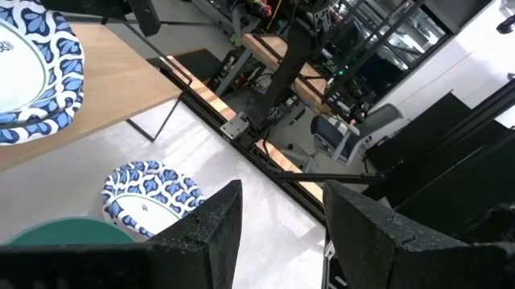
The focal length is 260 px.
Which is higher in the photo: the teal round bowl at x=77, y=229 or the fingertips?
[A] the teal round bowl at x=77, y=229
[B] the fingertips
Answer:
[B] the fingertips
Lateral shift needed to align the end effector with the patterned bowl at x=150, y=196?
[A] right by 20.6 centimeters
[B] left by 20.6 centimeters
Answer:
[B] left by 20.6 centimeters
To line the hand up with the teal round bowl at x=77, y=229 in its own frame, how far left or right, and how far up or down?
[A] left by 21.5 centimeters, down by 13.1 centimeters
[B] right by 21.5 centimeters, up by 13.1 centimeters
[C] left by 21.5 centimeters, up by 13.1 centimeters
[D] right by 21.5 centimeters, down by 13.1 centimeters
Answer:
[A] left by 21.5 centimeters, down by 13.1 centimeters
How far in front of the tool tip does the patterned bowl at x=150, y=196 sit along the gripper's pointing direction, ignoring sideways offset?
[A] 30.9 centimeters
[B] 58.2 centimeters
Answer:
[A] 30.9 centimeters
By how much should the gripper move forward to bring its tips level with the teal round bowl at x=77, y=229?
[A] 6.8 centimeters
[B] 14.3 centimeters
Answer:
[B] 14.3 centimeters
